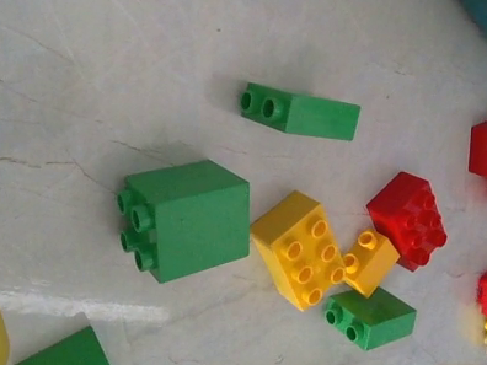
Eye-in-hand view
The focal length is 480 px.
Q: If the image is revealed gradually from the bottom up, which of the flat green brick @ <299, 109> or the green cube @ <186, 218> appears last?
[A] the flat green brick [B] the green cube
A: [A]
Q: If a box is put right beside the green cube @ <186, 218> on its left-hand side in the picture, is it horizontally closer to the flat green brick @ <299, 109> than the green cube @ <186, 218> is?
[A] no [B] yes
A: [A]
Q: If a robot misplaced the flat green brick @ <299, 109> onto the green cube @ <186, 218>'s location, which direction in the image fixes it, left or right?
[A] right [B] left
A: [A]
